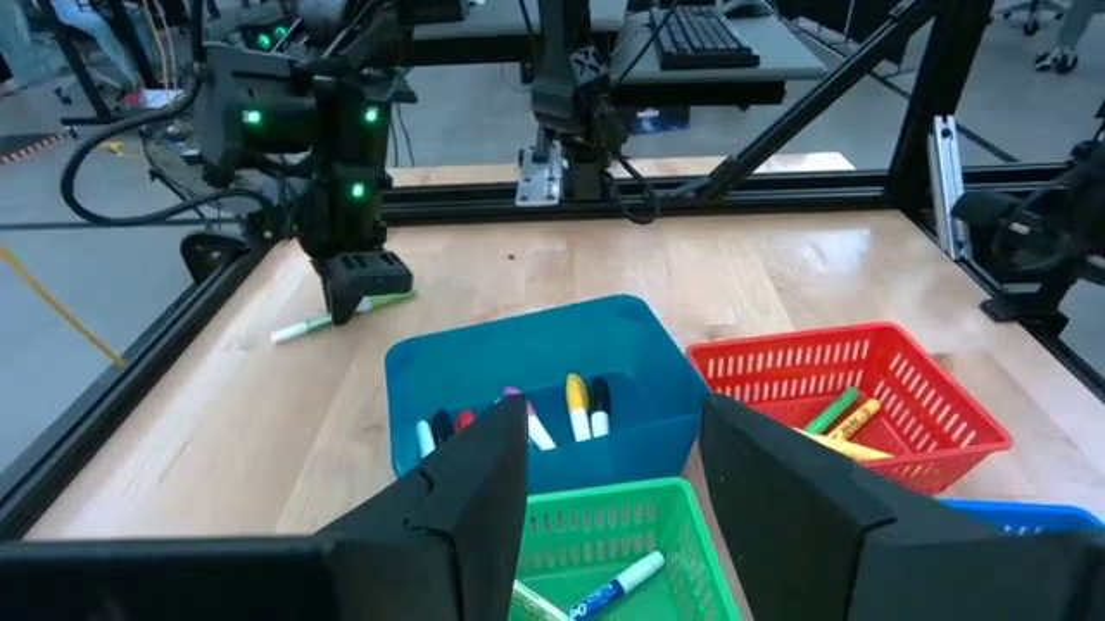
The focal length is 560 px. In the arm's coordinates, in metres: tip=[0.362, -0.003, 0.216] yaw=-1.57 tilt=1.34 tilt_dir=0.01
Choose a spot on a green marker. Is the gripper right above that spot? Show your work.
Green marker: pixel (850, 397)
Where the gripper would land: below the picture
Error right in the picture ≈ 0.186 m
Error up in the picture ≈ 0.214 m
Picture right, in the arm's axes = (cos(yaw), sin(yaw)) = (cos(-1.57), sin(-1.57)) = (0.001, -1.000)
Picture up, in the arm's axes = (-sin(yaw), cos(yaw)) = (1.000, 0.001)
Move = error right · picture right + error up · picture up = 0.186 · (0.001, -1.000) + 0.214 · (1.000, 0.001) = (0.214, -0.186) m
Target = tip + move = (0.362, -0.003) + (0.214, -0.186) = (0.576, -0.189) m
Length of the move = √(0.214² + (-0.186)²) = 0.284 m
Lined up (within 0.02 m)? 0.284 ≥ 0.02, so no
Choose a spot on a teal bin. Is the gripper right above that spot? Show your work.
Teal bin: pixel (599, 337)
Where the gripper would land: below the picture
Error right in the picture ≈ 0.013 m
Error up in the picture ≈ 0.257 m
Picture right, in the arm's axes = (cos(yaw), sin(yaw)) = (cos(-1.57), sin(-1.57)) = (0.001, -1.000)
Picture up, in the arm's axes = (-sin(yaw), cos(yaw)) = (1.000, 0.001)
Move = error right · picture right + error up · picture up = 0.013 · (0.001, -1.000) + 0.257 · (1.000, 0.001) = (0.257, -0.013) m
Target = tip + move = (0.362, -0.003) + (0.257, -0.013) = (0.619, -0.016) m
Length of the move = √(0.257² + (-0.013)²) = 0.257 m
Lined up (within 0.02 m)? 0.257 ≥ 0.02, so no
